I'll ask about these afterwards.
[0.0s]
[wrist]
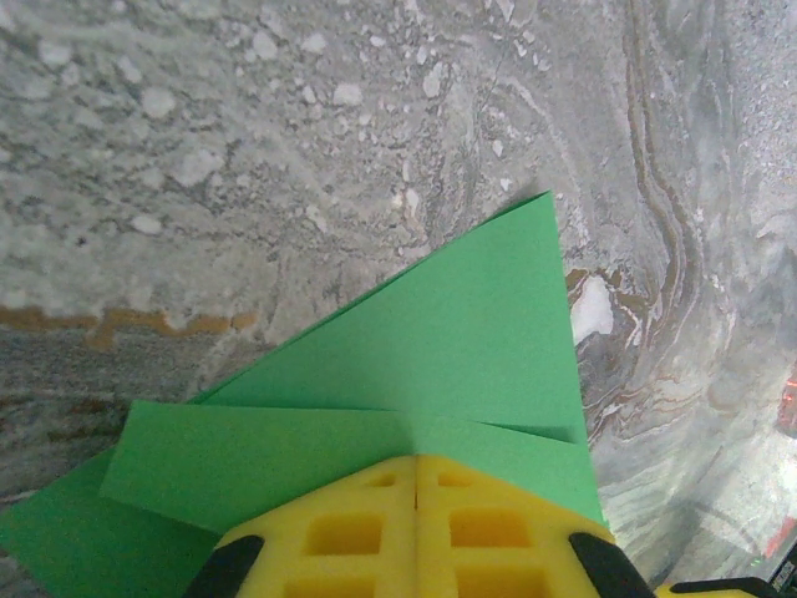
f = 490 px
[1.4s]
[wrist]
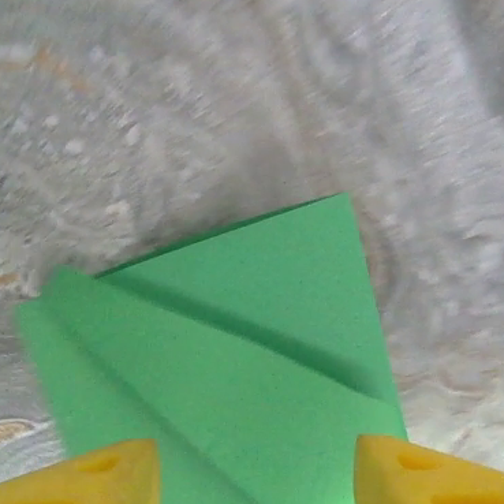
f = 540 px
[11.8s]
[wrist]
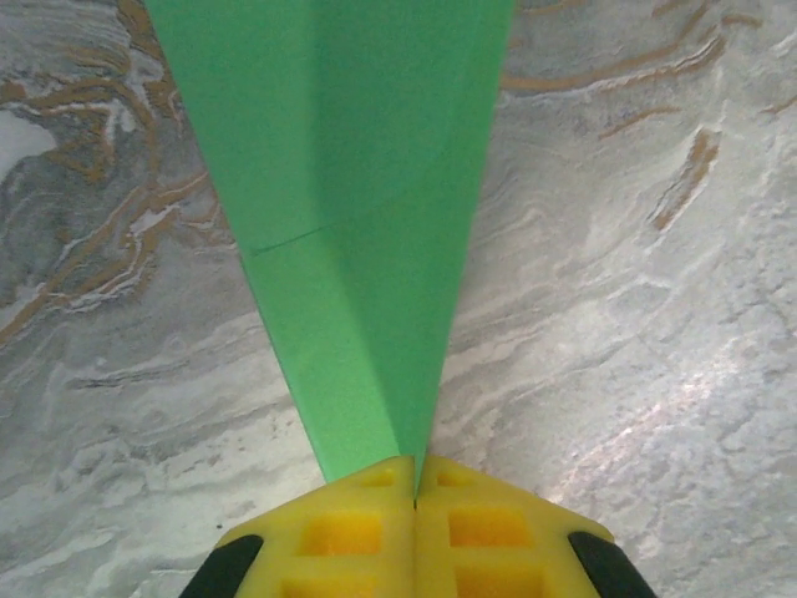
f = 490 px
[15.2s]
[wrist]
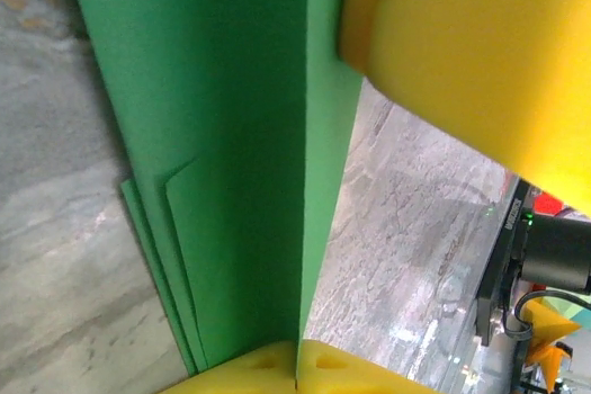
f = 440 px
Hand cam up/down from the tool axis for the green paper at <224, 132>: up
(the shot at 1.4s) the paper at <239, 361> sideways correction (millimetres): 4 left
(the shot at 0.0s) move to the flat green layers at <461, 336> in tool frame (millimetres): 9 right, 26 up, 10 forward
